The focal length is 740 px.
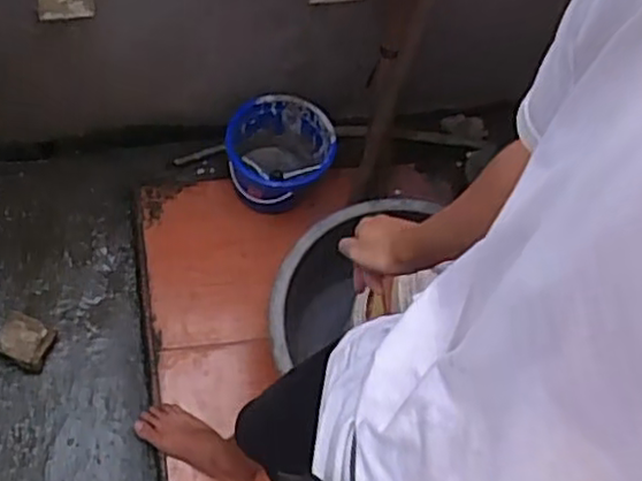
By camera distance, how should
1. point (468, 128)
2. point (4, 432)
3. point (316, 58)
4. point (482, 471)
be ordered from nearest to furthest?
point (482, 471), point (4, 432), point (316, 58), point (468, 128)

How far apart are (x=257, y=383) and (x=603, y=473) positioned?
1.357 metres

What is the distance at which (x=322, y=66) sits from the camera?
5.566 feet

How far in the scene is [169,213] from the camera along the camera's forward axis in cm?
176.2

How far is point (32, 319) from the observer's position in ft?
5.005

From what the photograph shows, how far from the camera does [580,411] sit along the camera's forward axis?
0.338 m

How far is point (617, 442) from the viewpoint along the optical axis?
12.49 inches

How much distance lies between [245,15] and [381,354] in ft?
3.857

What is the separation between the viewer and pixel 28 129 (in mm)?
1638

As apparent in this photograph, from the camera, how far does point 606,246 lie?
1.030 ft

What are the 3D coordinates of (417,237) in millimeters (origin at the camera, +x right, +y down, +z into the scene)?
(86, -4, 763)

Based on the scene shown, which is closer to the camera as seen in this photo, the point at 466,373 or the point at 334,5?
the point at 466,373

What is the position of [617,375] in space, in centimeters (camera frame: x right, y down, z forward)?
(10.6, 5.0, 31.4)

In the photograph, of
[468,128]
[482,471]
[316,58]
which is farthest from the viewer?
[468,128]

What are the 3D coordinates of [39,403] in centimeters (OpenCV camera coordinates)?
(-60.9, 35.6, 153.0)

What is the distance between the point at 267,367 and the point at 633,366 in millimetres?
1394

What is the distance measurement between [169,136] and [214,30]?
1.113 feet

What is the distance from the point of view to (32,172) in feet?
5.770

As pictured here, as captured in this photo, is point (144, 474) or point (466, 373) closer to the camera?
point (466, 373)

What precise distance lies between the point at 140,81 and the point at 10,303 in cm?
59.8

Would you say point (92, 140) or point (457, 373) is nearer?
point (457, 373)

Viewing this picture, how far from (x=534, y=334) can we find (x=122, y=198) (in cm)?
154.8

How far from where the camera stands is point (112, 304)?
5.397 ft
